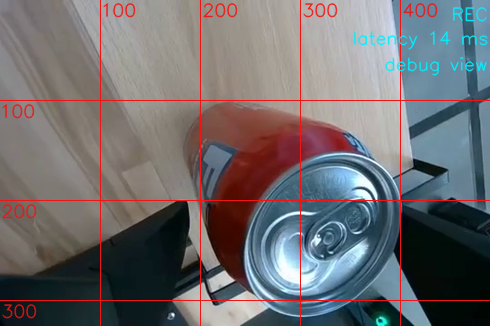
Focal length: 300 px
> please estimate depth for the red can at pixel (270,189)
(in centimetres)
The depth of the red can at pixel (270,189) is 8.0 cm.
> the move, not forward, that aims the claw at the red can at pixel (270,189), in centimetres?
Depth aside, aligning with the red can at pixel (270,189) needs a move of 1.0 cm left and 2.1 cm up.
